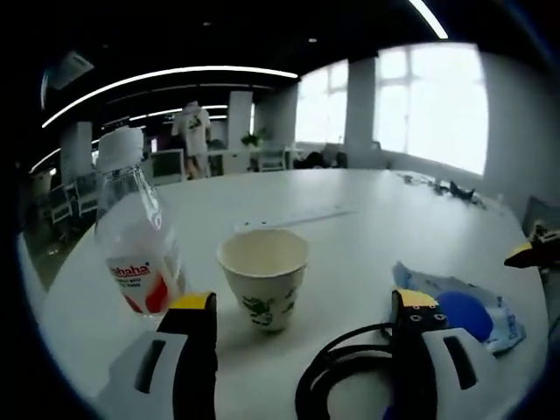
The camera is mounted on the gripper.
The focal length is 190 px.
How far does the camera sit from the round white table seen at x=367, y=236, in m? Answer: roughly 0.337 m
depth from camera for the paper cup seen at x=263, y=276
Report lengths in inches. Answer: roughly 4.5 in
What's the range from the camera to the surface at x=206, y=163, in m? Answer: roughly 2.266 m
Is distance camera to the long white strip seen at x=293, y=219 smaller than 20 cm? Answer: no
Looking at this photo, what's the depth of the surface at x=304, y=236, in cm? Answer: roughly 32.9 cm
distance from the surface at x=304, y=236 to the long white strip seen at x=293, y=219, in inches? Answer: roughly 3.0 in
